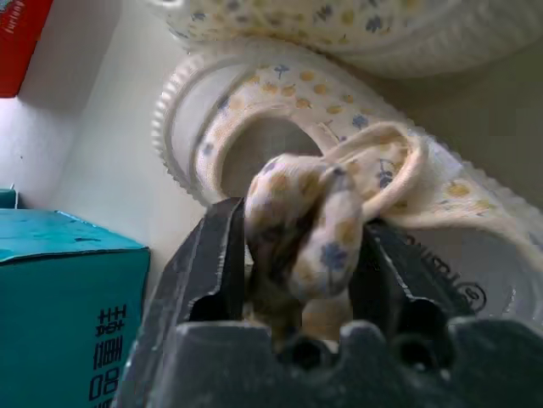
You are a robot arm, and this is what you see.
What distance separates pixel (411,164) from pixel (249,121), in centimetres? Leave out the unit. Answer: 5.2
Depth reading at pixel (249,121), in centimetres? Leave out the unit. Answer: 11.0
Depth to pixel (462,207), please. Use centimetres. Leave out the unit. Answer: 8.6
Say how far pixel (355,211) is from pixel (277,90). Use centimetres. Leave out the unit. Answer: 5.2
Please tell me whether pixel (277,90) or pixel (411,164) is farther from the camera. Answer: pixel (277,90)
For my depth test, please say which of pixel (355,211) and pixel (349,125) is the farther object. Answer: pixel (349,125)
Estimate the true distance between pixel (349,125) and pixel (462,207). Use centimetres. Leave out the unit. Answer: 3.9
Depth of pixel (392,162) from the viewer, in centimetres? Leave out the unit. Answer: 9.2
